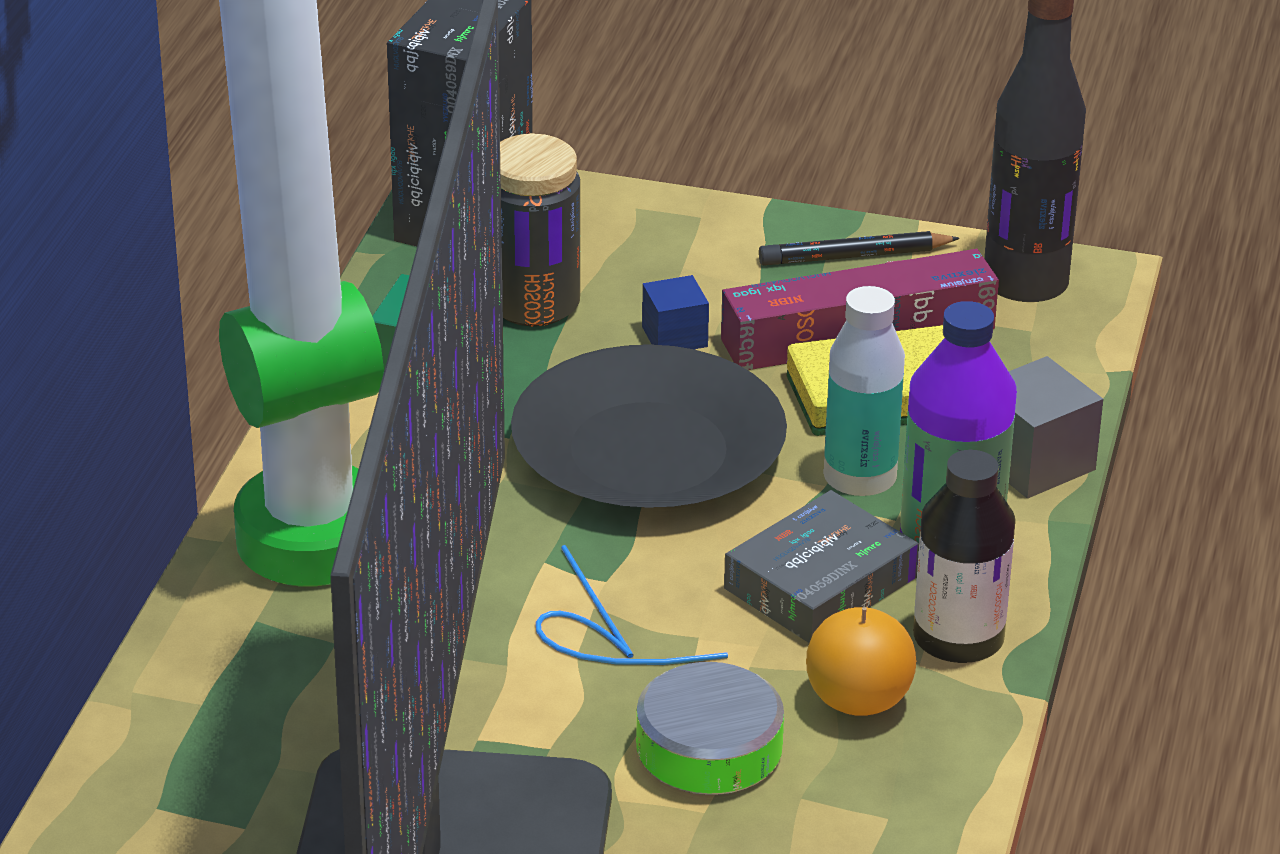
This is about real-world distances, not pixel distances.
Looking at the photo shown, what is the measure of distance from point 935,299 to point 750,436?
18.2cm

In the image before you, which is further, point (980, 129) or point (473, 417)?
point (980, 129)

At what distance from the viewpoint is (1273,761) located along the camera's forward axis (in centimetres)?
313.6

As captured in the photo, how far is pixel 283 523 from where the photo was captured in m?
2.157

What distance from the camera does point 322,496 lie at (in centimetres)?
214.4

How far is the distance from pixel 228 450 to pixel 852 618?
1543 mm

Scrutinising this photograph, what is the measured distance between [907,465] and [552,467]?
23.5cm

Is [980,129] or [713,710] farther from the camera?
[980,129]

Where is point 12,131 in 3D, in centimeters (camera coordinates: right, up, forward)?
(-42.1, 19.8, 235.3)

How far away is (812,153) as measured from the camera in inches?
155.85

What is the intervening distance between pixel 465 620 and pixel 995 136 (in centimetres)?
63.8

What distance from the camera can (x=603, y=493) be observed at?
2.223 meters

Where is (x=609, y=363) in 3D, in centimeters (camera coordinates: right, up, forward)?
(-2.0, 4.2, 232.6)

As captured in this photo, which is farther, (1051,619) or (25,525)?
(25,525)

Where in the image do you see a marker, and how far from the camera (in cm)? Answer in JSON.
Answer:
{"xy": [852, 247], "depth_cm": 245.6}

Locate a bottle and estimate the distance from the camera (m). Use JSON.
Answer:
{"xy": [1037, 162], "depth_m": 2.356}

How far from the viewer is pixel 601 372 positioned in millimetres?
2322

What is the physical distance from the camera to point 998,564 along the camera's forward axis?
2073 millimetres

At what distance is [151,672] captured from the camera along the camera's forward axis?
2.095 m
